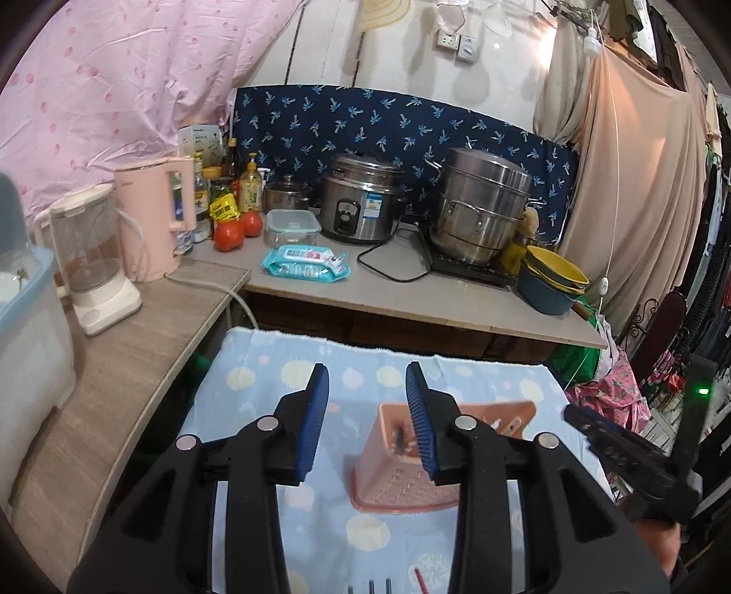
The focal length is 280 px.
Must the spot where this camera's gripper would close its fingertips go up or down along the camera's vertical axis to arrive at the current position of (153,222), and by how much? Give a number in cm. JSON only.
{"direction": "up", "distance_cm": 17.8}

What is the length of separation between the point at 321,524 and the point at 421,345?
590mm

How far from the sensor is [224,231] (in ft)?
2.167

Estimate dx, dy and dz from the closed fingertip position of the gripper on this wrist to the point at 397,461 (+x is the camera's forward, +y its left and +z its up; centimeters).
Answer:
(6.0, -2.5, -9.3)

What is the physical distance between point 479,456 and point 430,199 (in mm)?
1112

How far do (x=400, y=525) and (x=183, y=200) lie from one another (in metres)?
0.632

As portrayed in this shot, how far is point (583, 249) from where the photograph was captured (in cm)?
92.1

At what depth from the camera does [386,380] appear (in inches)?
17.57

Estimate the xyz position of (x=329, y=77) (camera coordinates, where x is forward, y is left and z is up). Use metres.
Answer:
(0.881, 0.149, 0.891)

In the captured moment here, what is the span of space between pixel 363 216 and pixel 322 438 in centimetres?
62.9

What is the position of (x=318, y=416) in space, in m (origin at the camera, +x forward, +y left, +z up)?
(0.098, 0.018, -0.045)

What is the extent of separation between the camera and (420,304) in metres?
0.637

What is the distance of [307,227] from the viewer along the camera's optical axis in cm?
73.2

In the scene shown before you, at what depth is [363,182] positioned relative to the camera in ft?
2.503

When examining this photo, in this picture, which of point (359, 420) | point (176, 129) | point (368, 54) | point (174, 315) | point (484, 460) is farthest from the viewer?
point (368, 54)

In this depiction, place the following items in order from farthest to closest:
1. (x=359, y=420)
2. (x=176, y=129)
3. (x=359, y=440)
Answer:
1. (x=176, y=129)
2. (x=359, y=420)
3. (x=359, y=440)

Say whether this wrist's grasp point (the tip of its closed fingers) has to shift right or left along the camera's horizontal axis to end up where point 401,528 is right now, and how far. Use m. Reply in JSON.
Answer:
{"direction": "right", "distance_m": 0.041}

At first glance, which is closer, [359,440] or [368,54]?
[359,440]

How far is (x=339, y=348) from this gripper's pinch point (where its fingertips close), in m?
0.364

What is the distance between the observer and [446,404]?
9.0 centimetres

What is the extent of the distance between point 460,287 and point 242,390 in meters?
0.610

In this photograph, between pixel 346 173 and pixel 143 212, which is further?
pixel 346 173

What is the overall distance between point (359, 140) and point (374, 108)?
5.65 inches

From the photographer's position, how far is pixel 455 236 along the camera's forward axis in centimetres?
76.7

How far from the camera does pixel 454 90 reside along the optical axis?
0.890 metres

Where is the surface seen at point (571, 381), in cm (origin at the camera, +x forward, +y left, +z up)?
(81.6, -77.3, -32.1)

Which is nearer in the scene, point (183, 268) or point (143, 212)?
point (143, 212)
